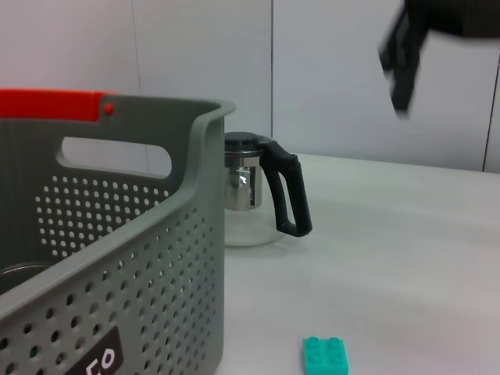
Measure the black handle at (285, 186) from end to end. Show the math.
Physical span ~ 10.7 cm
Edges: (274, 142), (298, 236)
Apparent span = sqrt((298 - 274)**2 + (236 - 142)**2) = 97 px
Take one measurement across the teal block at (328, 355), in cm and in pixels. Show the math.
Physical span ~ 3.0 cm
Edges: (304, 355), (345, 355)
Apparent span = 345 - 304 = 41 px
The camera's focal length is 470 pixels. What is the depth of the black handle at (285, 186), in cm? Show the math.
Distance from the camera = focal length * physical span / apparent span = 470 * 10.7 / 97 = 51.8 cm
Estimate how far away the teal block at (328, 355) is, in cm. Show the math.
Distance from the camera = focal length * physical span / apparent span = 470 * 3.0 / 41 = 34.4 cm
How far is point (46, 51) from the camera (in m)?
0.470
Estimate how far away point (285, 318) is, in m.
0.413
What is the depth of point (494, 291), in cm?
45.0
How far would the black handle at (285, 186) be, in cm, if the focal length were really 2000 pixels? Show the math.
Distance from the camera = focal length * physical span / apparent span = 2000 * 10.7 / 97 = 220.6 cm
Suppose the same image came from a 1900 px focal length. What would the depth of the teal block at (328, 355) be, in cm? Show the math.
Distance from the camera = focal length * physical span / apparent span = 1900 * 3.0 / 41 = 139.0 cm
